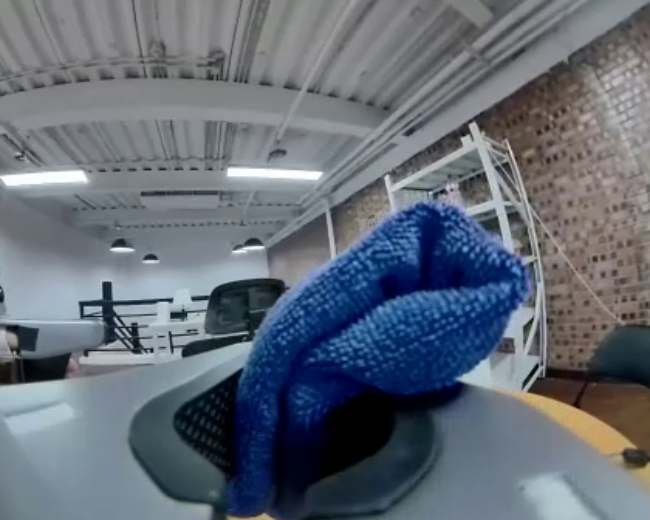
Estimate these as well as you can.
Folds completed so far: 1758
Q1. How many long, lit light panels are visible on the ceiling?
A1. There are two lit light panels on the ceiling.

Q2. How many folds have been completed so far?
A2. 1758 folds

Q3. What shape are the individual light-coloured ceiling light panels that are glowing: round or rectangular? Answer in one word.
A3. Rectangular

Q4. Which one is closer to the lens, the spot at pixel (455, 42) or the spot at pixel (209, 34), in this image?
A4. The spot at pixel (209, 34)

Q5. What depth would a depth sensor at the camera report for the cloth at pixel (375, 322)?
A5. 6 cm

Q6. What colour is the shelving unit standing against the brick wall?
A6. The shelving unit is white.

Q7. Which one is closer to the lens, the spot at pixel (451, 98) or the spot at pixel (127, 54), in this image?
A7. The spot at pixel (127, 54)

